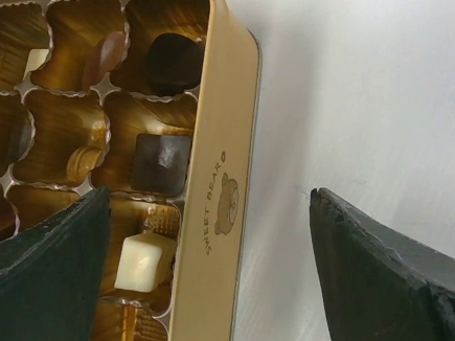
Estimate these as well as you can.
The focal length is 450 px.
In a straight line, how far is the gold tin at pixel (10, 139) from the fingertips (millimeters)?
Answer: 143 mm.
